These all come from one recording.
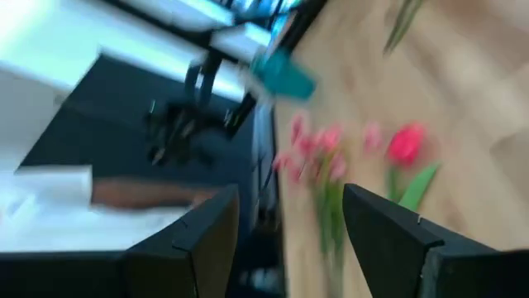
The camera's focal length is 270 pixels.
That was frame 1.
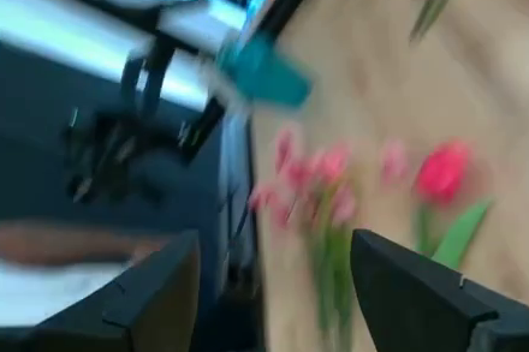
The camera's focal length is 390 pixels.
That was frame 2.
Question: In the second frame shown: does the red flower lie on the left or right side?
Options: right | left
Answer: right

